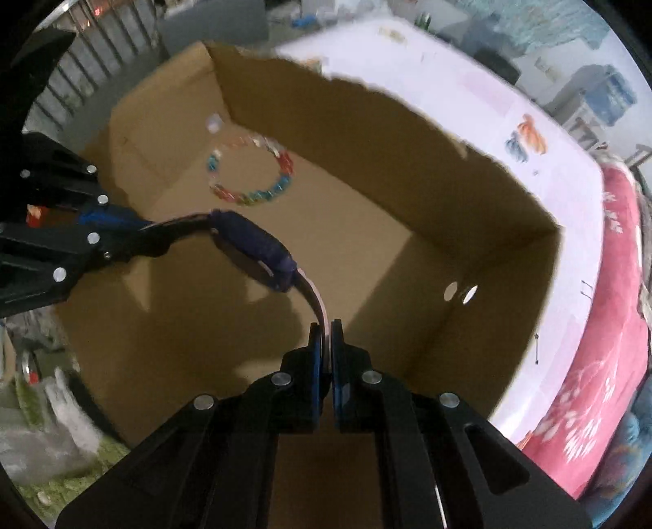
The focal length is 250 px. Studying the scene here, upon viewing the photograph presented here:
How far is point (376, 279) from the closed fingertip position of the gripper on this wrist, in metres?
0.092

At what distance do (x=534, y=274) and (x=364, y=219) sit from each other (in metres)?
0.148

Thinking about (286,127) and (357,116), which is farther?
(286,127)

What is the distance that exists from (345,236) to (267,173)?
0.324 feet

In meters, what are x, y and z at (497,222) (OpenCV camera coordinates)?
(0.118, -0.031, 0.138)

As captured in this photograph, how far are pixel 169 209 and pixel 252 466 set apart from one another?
251 millimetres

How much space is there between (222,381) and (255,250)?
0.133m

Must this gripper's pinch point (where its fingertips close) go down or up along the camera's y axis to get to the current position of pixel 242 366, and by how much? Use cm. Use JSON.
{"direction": "down", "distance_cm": 4.5}

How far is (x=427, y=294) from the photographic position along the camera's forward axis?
0.203m

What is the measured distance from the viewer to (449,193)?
155 mm

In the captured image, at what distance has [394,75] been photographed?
0.269 meters

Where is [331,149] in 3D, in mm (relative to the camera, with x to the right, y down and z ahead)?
(7, -104, 200)

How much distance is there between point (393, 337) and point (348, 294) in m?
0.052

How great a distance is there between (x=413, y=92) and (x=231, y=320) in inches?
13.83

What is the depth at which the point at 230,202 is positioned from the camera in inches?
8.70

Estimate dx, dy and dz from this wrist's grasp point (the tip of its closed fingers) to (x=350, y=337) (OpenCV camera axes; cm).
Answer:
(2.1, 1.9, 6.7)

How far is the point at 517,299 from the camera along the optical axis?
107 mm

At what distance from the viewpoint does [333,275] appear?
206 mm

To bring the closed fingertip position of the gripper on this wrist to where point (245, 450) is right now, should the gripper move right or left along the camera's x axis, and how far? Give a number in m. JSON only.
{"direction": "left", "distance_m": 0.021}

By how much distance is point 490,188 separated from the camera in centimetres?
12.3

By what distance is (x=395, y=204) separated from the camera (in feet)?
0.679

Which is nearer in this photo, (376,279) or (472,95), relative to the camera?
(376,279)

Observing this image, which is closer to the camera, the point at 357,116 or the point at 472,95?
the point at 357,116

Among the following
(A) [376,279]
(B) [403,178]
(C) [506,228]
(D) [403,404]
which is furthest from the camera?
(A) [376,279]

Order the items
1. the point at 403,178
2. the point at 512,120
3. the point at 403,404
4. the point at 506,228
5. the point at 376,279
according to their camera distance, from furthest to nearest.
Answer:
the point at 512,120
the point at 376,279
the point at 403,178
the point at 506,228
the point at 403,404

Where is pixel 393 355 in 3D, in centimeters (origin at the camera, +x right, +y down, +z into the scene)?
(5.8, 7.1, 19.2)

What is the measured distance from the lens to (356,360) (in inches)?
3.55
